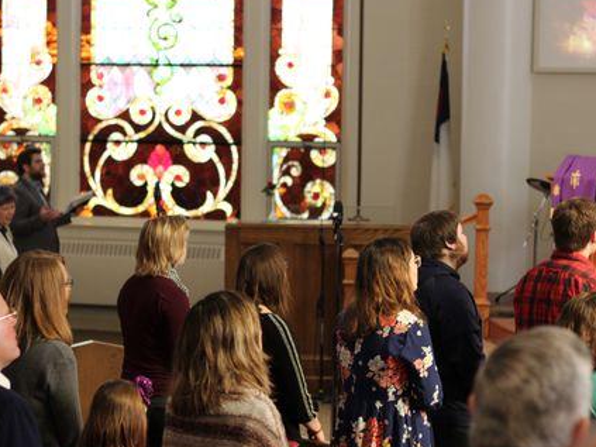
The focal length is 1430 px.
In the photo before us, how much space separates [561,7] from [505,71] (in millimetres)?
622

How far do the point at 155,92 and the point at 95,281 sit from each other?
1.67m

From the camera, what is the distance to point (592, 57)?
35.1 feet

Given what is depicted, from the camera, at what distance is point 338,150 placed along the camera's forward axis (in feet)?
38.1

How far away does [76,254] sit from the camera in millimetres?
12015

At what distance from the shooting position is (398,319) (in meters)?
4.22

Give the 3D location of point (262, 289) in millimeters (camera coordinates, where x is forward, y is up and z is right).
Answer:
(4434, -205, -109)

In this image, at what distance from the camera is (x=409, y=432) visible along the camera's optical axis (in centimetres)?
433

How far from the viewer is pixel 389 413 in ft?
14.1

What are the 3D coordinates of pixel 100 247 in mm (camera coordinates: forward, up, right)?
(11963, -200, -1648)

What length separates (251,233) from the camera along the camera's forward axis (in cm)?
896

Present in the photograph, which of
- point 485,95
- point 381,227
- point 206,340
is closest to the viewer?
point 206,340

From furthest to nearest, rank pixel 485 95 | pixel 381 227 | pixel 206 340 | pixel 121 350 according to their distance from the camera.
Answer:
pixel 485 95 > pixel 381 227 > pixel 121 350 > pixel 206 340

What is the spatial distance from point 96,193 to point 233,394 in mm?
9036

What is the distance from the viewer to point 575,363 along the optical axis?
2157 millimetres

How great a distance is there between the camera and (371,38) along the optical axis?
11375 millimetres

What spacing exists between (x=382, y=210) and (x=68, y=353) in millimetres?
6487

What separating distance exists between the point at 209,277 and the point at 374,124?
1.83 meters

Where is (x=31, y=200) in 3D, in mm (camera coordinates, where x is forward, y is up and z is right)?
(9896, 156, -1841)

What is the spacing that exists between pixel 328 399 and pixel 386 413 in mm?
4577

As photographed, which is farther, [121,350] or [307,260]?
[307,260]

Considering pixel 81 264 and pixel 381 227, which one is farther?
pixel 81 264
